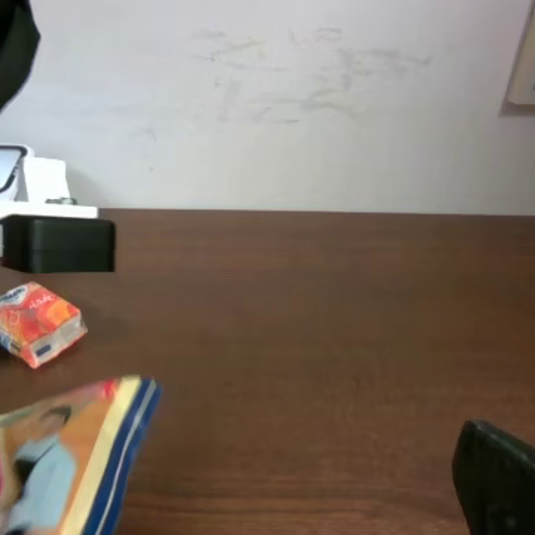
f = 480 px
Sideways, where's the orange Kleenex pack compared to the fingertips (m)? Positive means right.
-0.144

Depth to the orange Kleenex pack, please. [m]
0.370

